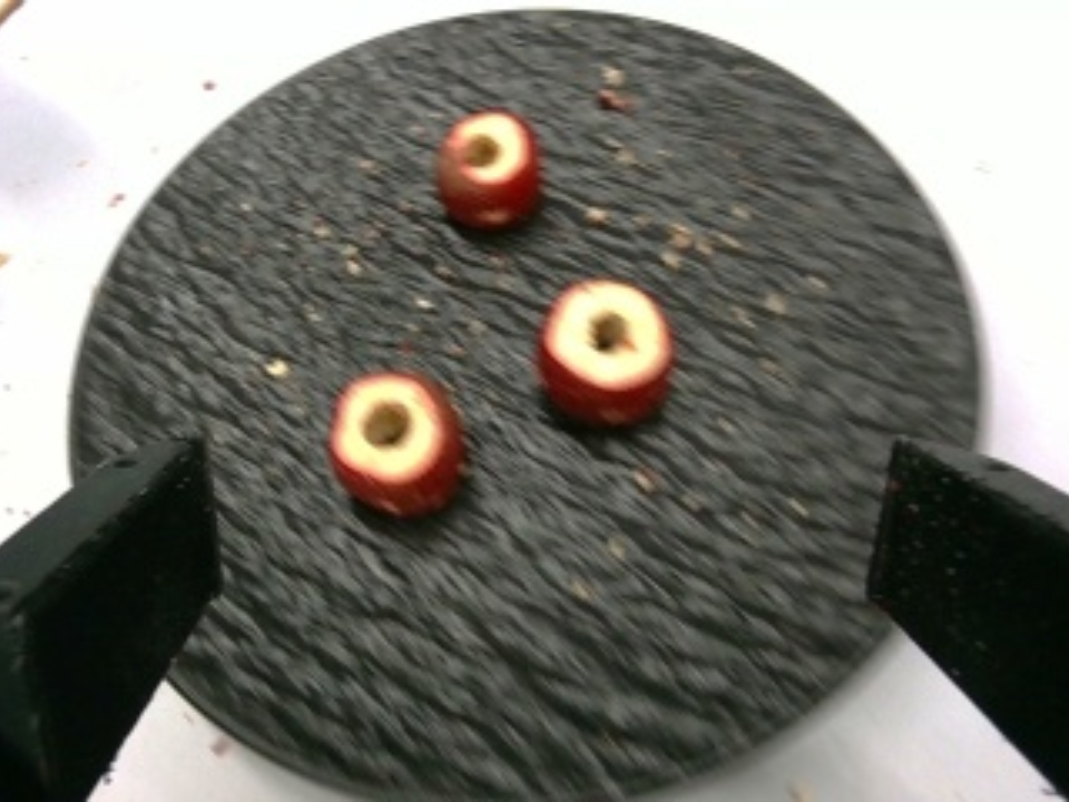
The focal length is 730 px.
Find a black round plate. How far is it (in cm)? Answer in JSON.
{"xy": [776, 202], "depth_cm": 18.3}
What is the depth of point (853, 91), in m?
0.21
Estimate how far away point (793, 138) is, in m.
0.19
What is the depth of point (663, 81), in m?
0.20
